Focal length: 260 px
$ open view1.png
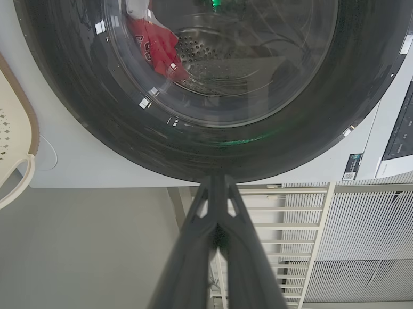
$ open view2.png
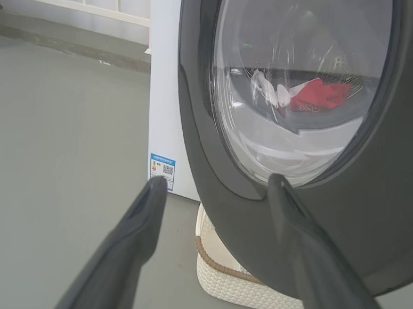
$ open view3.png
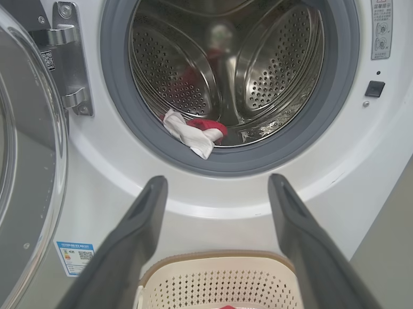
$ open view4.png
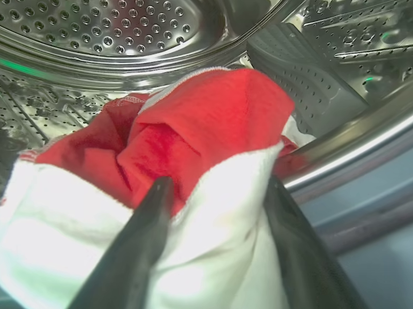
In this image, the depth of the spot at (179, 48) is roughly 0.355 metres.
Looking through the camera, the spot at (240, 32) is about 0.350 metres away.
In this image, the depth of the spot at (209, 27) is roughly 0.346 metres.
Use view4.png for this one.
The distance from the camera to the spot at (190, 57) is 0.364 metres.
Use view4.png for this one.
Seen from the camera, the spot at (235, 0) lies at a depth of 0.324 metres.
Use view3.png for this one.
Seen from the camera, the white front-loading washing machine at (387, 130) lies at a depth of 0.358 metres.
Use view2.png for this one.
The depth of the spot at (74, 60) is 1.210 metres.
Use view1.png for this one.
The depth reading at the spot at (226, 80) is 0.439 metres.
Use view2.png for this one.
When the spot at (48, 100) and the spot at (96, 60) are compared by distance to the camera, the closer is the spot at (48, 100).
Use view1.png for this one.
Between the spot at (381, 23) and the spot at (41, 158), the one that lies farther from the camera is the spot at (41, 158).
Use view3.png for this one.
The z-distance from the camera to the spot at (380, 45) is 0.315 metres.
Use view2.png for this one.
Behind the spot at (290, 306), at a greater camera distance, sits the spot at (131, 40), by 0.721 metres.
